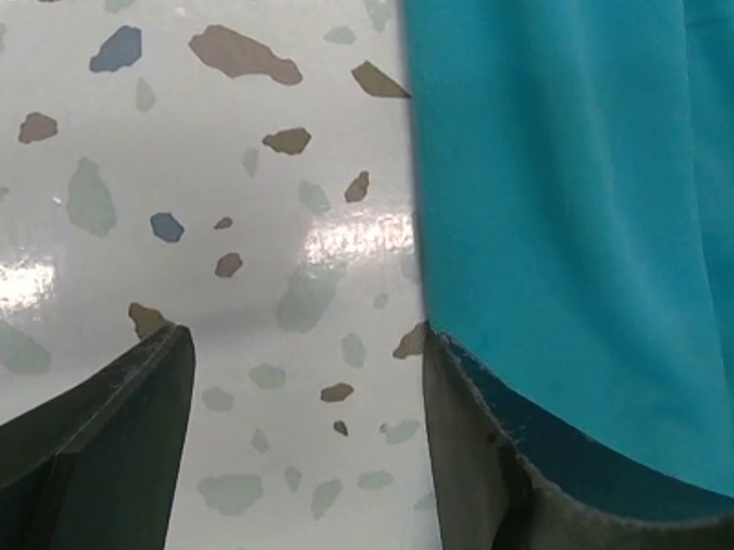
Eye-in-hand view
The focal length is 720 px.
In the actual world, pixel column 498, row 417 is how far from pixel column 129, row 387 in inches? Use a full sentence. Taking depth into account, pixel column 498, row 417 and pixel column 129, row 387 are 2.1 inches apart.
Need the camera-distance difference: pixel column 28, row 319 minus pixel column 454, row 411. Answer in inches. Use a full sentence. Behind pixel column 454, row 411, at a greater camera distance, sits pixel column 28, row 319, by 3.4 inches.
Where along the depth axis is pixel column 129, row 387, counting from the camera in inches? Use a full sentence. The distance between the lens and pixel column 129, row 387 is 4.1 inches.
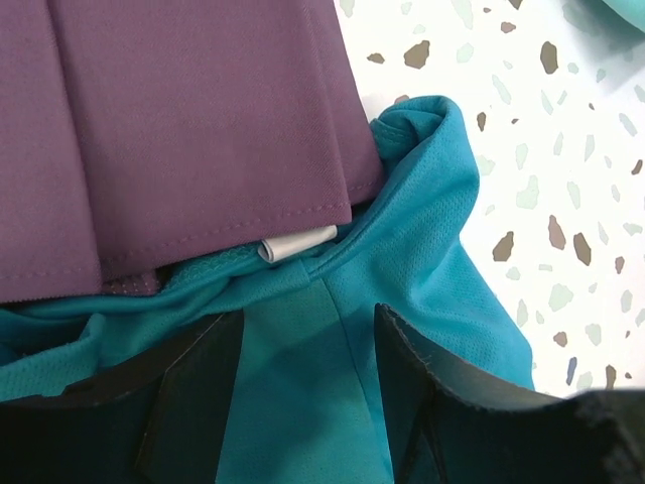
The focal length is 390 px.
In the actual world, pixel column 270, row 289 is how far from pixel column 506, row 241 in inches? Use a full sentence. Taking depth into account, pixel column 270, row 289 and pixel column 506, row 241 are 5.4 inches apart.
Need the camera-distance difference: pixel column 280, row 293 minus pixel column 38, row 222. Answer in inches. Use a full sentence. Behind pixel column 38, row 222, at a greater camera distance, sits pixel column 280, row 293, by 1.5 inches.
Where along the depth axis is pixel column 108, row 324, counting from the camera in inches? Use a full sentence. The distance between the lens and pixel column 108, row 324 is 4.6 inches.
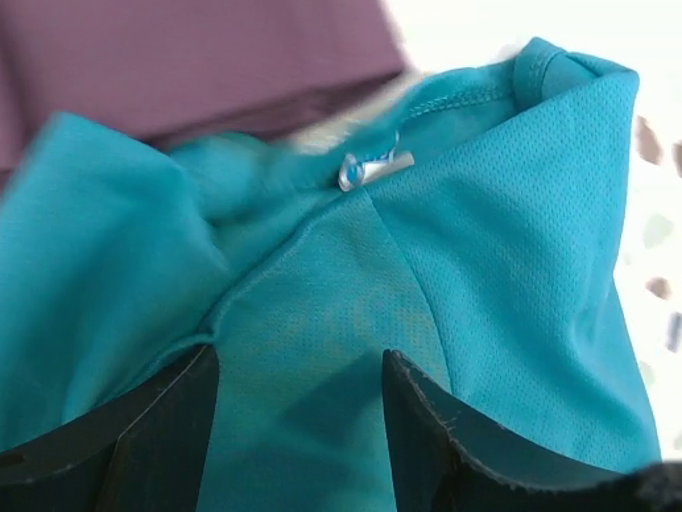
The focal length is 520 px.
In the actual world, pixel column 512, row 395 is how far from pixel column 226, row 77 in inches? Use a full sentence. Taking depth into account, pixel column 512, row 395 and pixel column 226, row 77 are 4.7 inches apart.
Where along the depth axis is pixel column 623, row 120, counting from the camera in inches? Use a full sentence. The distance between the lens and pixel column 623, row 120 is 5.8 inches.
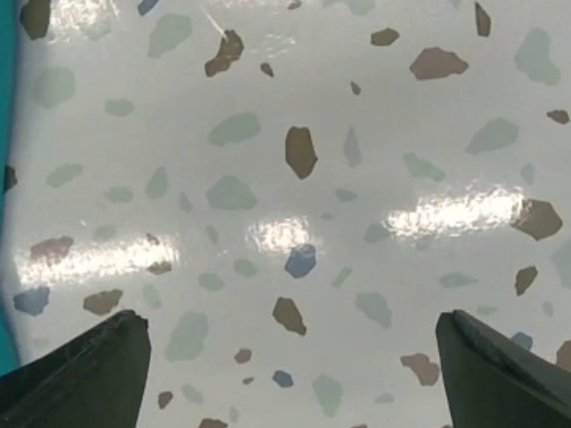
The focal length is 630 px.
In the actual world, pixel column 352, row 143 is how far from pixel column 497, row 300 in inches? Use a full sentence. Taking depth into account, pixel column 352, row 143 and pixel column 497, row 300 are 3.6 inches apart.
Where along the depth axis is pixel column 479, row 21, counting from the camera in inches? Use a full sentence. The distance between the lens and pixel column 479, row 21 is 9.2 inches.
